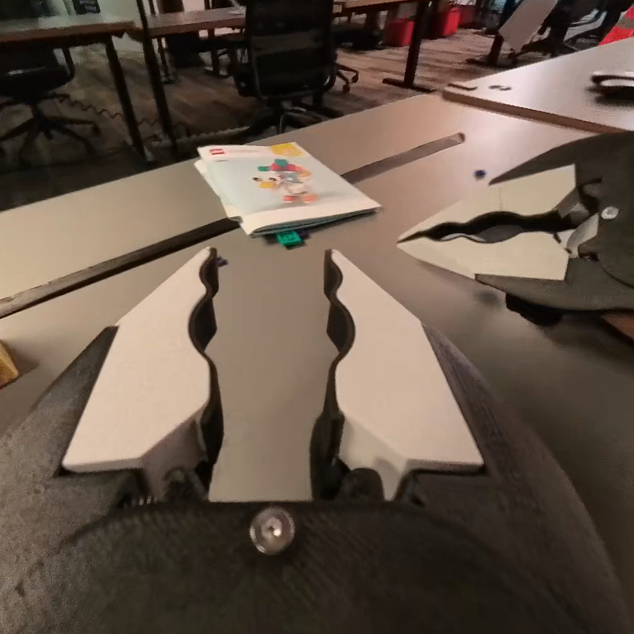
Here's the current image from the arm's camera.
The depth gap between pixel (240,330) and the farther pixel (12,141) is 197.6 cm.
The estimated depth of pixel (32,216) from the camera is 31.1 cm.
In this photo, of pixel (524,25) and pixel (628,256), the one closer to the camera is pixel (628,256).
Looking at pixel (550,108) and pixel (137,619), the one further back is pixel (550,108).
